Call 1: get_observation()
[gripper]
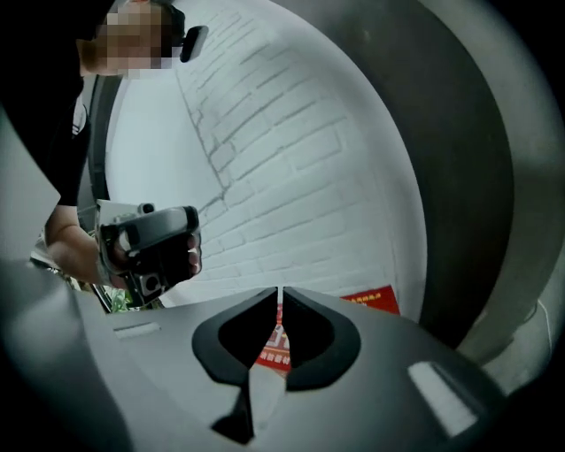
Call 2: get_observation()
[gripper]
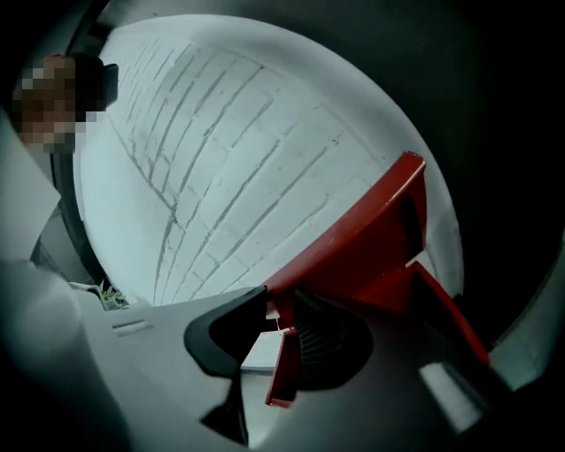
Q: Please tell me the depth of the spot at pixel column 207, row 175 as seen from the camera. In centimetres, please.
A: Roughly 24.7 centimeters.
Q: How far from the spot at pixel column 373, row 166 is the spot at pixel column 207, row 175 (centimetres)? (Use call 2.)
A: approx 31.5 centimeters
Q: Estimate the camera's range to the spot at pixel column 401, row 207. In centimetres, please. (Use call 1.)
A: It's about 23.5 centimeters away.
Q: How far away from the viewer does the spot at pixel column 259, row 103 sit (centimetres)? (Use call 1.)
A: Maybe 25.7 centimeters.
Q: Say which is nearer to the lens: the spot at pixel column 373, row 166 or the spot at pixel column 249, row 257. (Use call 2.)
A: The spot at pixel column 373, row 166 is closest.
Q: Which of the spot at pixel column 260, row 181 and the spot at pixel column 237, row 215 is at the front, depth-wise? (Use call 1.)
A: The closer one is the spot at pixel column 260, row 181.
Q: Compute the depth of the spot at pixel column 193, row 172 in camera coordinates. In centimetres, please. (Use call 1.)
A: That's 40.1 centimeters.
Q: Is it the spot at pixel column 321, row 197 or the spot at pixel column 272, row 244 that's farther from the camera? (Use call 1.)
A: The spot at pixel column 272, row 244, it's more distant.
